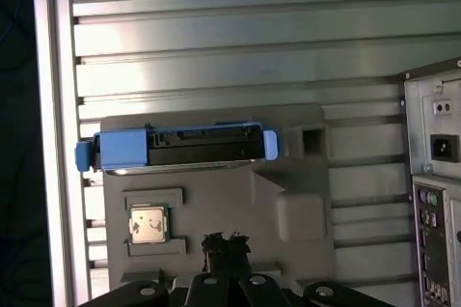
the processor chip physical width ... 3.3 centimeters
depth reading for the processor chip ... 34.9 centimeters
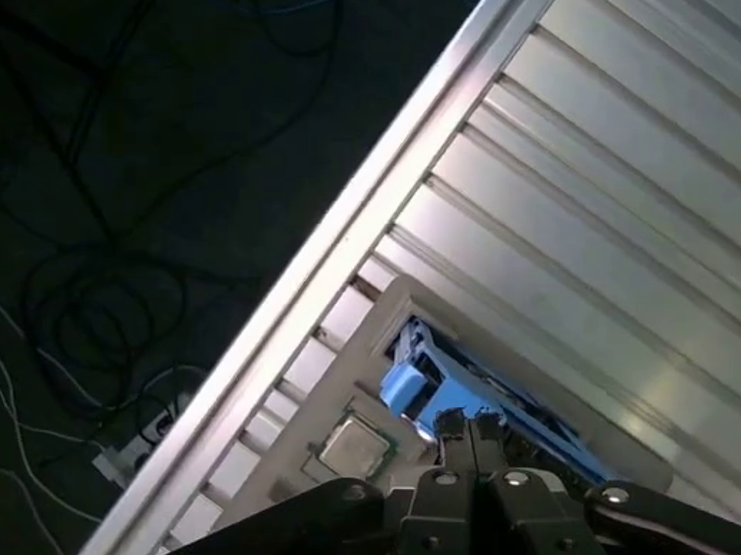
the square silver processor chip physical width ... 3.5 centimeters
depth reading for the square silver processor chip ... 33.3 centimeters
